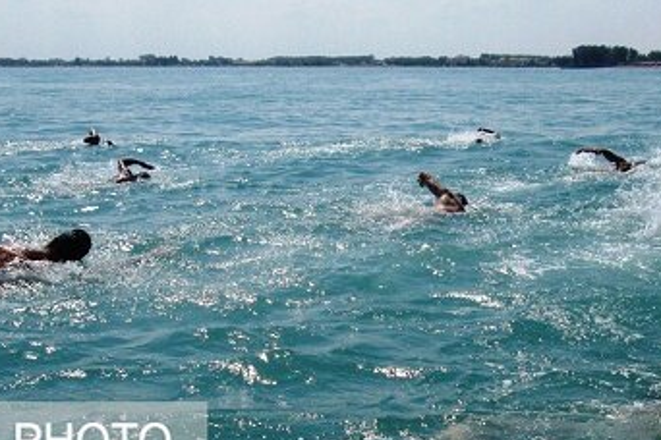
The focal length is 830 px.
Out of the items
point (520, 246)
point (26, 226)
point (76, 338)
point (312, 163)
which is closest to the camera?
point (76, 338)

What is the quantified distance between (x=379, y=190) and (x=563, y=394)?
47.0ft

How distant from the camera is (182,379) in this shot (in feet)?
31.5

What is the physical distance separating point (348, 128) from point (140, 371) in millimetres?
36157

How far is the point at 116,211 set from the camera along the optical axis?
65.6ft

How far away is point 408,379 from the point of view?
940 cm

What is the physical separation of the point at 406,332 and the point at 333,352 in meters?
1.21

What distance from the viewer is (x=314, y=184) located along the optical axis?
24.2m

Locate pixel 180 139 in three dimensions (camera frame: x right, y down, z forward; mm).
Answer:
(-6827, -3680, 39020)

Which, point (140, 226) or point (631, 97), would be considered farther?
point (631, 97)

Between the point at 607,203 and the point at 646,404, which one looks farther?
the point at 607,203

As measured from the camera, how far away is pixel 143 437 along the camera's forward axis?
27.3 feet

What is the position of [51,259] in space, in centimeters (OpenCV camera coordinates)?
(-457, 65, 1415)

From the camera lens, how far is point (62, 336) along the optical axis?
36.3 feet

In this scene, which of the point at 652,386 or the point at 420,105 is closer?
the point at 652,386

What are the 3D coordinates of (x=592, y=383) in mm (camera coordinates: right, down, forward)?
(2924, 1826, 9078)

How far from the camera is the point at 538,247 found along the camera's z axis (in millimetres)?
15403

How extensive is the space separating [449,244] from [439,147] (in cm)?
1873

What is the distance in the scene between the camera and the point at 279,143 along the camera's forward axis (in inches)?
1447

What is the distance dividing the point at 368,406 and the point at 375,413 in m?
0.22

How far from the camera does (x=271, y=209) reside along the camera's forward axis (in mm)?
19994

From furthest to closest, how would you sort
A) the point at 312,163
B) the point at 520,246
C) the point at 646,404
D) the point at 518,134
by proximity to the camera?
1. the point at 518,134
2. the point at 312,163
3. the point at 520,246
4. the point at 646,404

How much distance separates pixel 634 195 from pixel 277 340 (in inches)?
521
